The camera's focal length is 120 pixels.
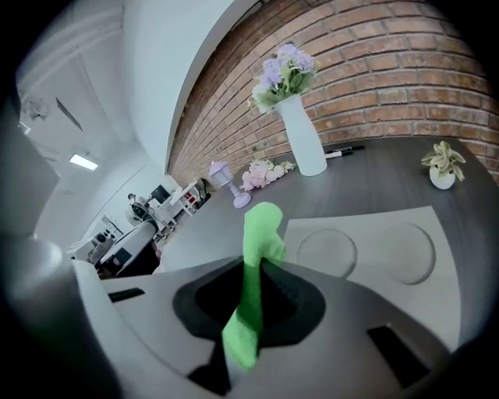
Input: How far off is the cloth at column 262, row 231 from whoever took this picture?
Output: 10.7cm
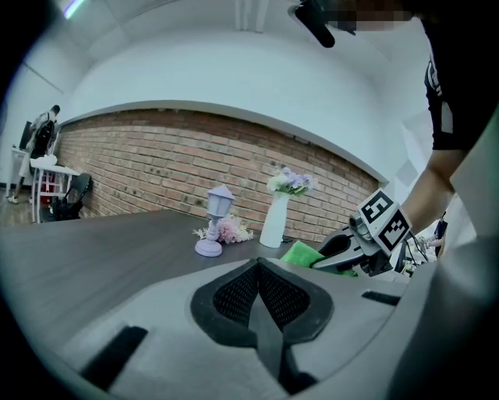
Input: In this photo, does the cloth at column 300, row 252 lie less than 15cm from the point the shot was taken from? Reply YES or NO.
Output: NO
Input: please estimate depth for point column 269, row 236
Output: 47.4cm
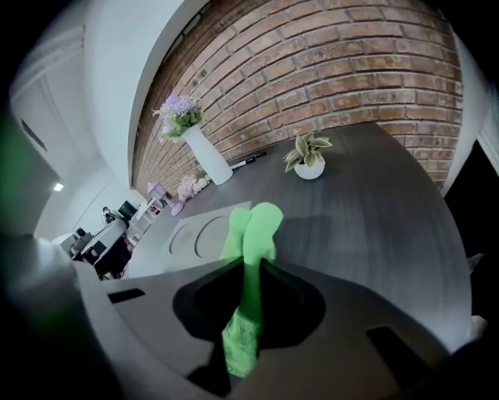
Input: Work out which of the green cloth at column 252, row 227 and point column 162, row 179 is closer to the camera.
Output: the green cloth at column 252, row 227
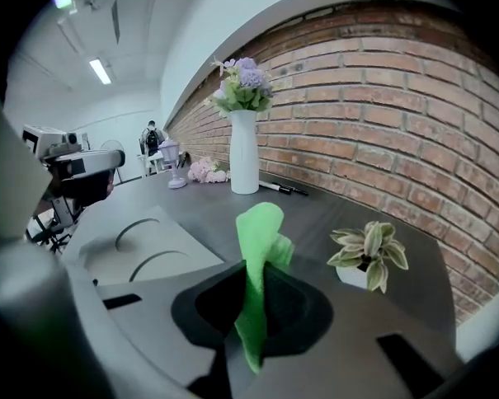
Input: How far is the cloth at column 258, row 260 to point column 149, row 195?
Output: 50.1cm
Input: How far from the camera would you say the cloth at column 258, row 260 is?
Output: 9.6cm
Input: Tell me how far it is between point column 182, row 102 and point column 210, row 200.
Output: 168.9cm
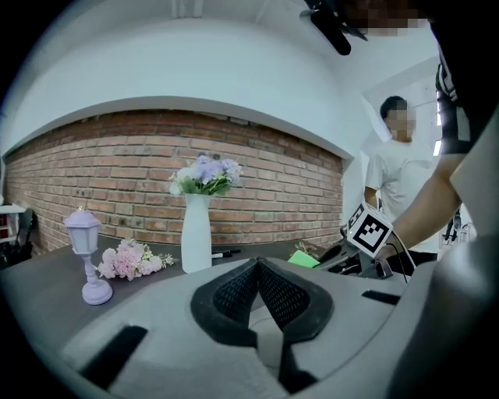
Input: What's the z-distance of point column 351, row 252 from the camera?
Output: 17.2cm
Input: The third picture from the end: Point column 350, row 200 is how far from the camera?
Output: 15.4cm
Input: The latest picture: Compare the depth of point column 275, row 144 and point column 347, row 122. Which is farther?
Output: point column 347, row 122
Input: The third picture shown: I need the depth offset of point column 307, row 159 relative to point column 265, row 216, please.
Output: 6.8cm
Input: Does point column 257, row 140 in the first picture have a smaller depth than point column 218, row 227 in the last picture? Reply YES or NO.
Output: NO
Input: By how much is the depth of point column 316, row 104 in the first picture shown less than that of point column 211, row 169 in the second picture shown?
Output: 32.9cm
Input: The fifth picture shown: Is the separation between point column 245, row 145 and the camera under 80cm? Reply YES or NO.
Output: YES
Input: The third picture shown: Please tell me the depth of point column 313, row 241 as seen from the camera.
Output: 14.7cm
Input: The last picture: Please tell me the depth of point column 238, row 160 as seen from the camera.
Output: 59.7cm
